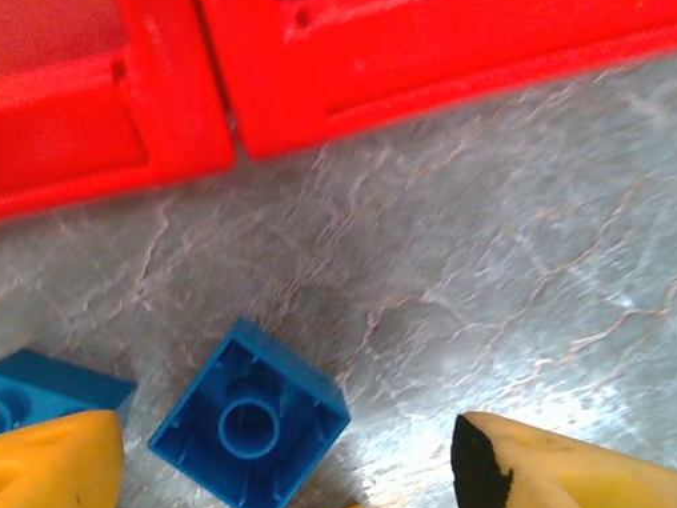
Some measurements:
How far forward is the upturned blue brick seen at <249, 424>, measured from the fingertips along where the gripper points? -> Roughly 2.2 centimeters.
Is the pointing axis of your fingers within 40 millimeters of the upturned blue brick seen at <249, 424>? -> yes
